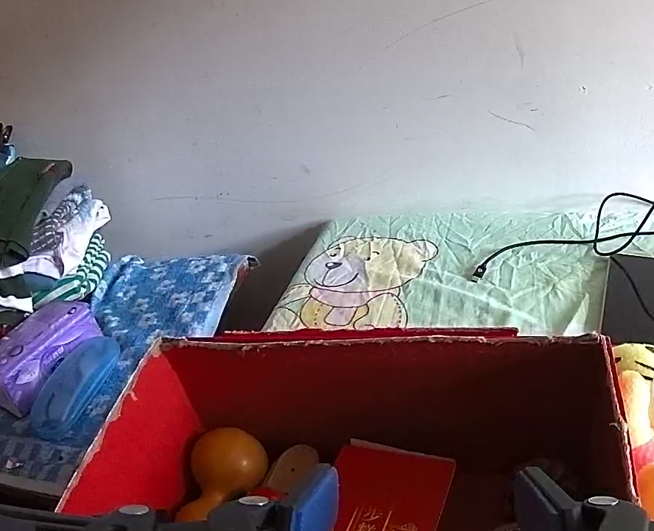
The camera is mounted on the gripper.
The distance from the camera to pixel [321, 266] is 66.0 centimetres.
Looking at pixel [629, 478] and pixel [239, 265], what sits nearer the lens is pixel [629, 478].
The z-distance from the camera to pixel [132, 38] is 71.3 centimetres.
